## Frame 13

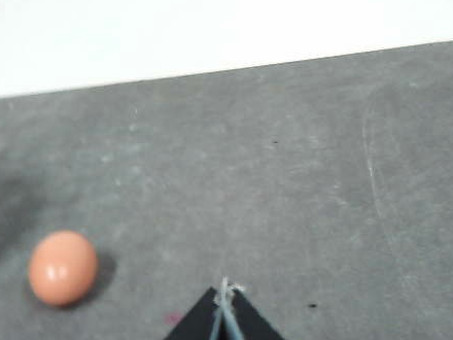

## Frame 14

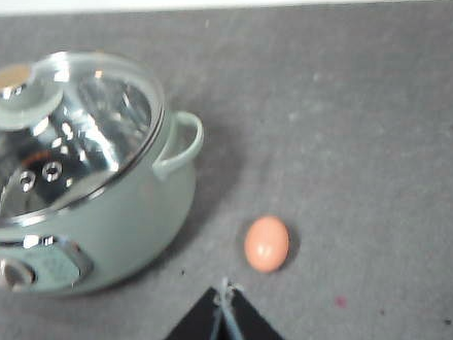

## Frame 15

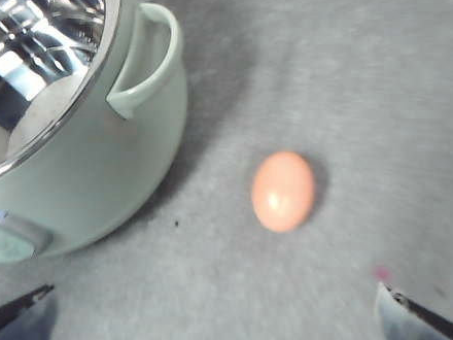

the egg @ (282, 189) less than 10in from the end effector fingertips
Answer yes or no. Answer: Yes
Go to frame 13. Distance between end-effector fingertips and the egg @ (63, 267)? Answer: About 8.0in
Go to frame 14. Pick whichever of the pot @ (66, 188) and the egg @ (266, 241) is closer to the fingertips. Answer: The egg
